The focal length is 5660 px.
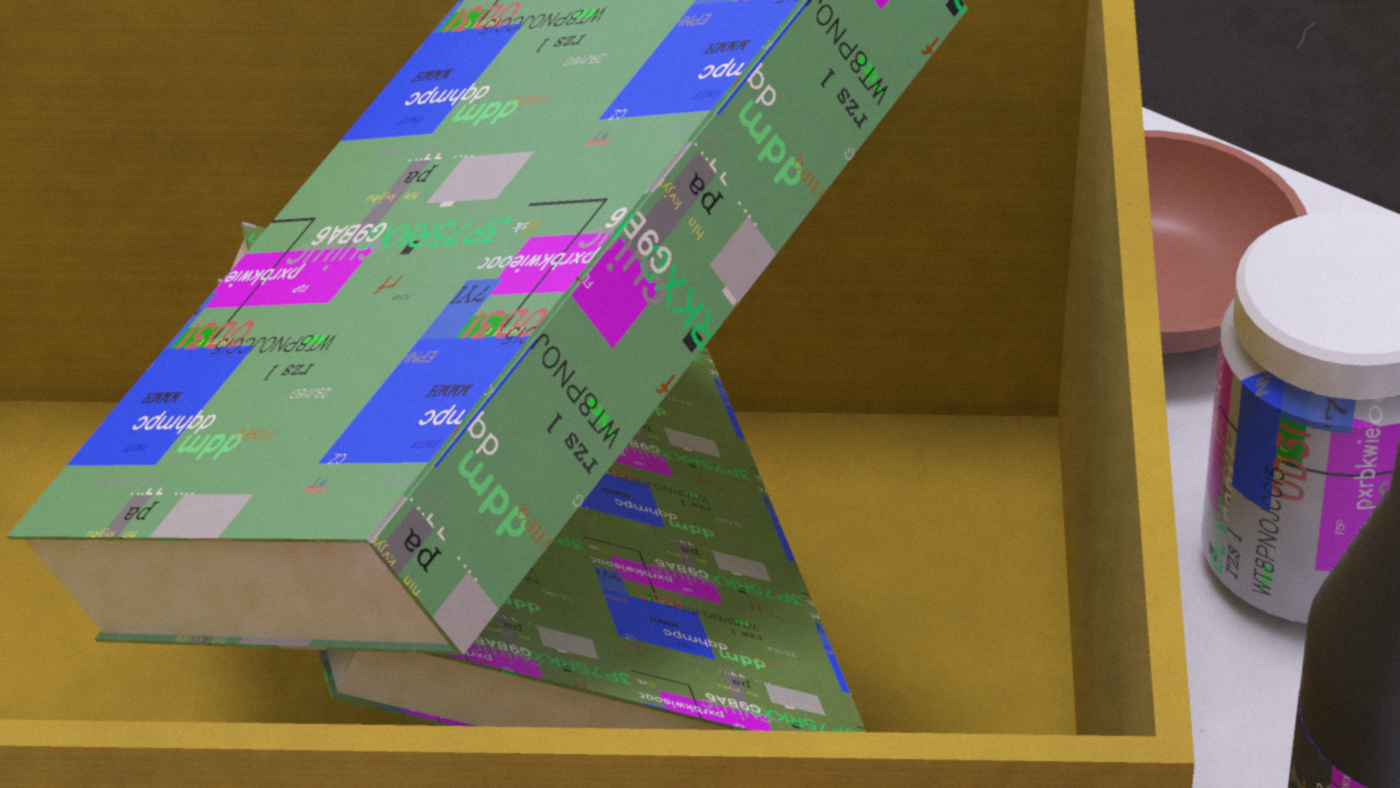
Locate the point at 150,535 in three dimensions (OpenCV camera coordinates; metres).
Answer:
(-0.120, 0.031, 1.241)

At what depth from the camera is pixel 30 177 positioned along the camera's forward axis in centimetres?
145.1

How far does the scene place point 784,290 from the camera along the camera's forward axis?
1.47 m

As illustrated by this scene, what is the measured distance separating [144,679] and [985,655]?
0.697 feet

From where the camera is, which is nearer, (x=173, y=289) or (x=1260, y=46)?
(x=173, y=289)

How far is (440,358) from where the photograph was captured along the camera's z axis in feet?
4.01

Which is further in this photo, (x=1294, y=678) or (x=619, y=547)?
(x=1294, y=678)

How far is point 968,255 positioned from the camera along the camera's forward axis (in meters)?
1.47

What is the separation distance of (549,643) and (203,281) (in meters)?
0.25

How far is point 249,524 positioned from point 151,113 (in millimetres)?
245

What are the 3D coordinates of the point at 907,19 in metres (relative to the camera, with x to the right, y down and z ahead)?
(0.047, -0.084, 1.275)

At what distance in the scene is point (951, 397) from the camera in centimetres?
149.8

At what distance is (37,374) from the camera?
4.906ft

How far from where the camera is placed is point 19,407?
1.50 m

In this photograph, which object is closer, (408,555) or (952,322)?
(408,555)

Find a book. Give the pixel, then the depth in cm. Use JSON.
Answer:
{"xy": [466, 318], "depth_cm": 123.1}

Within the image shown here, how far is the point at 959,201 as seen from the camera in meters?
1.45

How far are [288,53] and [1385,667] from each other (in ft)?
1.15
